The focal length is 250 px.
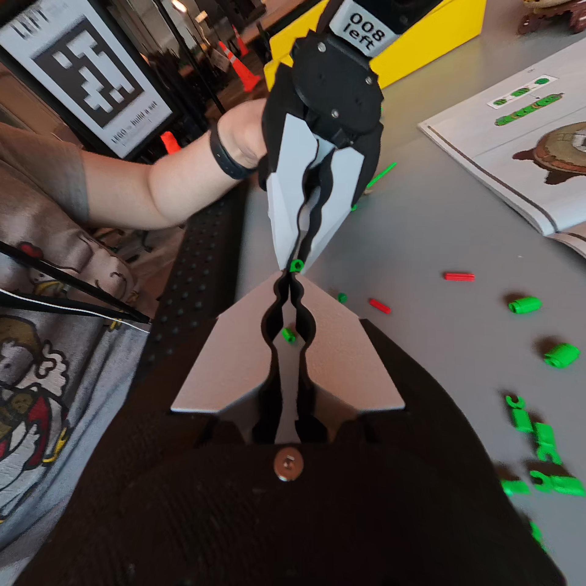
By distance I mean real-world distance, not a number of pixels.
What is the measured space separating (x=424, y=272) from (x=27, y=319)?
1.108 feet

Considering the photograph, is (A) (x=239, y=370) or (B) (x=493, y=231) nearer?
(A) (x=239, y=370)

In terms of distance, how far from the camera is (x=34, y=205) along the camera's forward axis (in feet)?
0.92

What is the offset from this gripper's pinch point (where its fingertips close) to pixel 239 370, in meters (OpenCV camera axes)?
(-0.015, 0.037, -0.078)

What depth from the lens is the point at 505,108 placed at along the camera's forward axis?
22.6cm

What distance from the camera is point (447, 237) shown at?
0.591 feet

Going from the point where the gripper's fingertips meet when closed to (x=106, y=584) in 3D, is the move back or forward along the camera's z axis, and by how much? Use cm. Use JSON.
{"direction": "back", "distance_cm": 11.6}

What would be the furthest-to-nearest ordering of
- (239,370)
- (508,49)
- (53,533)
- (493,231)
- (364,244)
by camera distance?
1. (508,49)
2. (364,244)
3. (493,231)
4. (239,370)
5. (53,533)

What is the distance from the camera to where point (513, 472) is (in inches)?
4.13

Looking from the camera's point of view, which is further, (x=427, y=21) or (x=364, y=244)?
(x=427, y=21)

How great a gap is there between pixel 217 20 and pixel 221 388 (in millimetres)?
7002

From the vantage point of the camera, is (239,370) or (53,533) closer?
(53,533)

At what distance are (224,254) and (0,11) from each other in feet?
2.35

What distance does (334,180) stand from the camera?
0.573 ft

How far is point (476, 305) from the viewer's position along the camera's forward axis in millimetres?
147

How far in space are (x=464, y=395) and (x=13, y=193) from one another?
1.473ft

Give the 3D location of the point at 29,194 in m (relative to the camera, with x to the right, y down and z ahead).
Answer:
(-0.303, -0.114, 0.283)

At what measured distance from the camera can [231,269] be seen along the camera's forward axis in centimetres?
26.8

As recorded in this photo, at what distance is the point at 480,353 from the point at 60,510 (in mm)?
348

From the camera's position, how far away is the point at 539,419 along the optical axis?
0.11 metres

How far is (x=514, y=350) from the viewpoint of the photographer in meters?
0.13

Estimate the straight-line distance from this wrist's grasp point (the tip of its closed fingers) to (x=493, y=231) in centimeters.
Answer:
14.2

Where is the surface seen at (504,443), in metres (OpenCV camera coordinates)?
(0.095, 0.068, 0.111)

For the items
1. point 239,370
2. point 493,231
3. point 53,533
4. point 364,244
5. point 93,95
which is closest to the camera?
point 53,533

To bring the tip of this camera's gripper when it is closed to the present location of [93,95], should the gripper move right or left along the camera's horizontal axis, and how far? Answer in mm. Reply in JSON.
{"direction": "left", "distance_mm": 476}

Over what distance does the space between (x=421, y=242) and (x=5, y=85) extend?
7131 mm

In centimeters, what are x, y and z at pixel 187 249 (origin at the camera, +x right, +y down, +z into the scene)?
(-13.7, -5.7, 32.0)
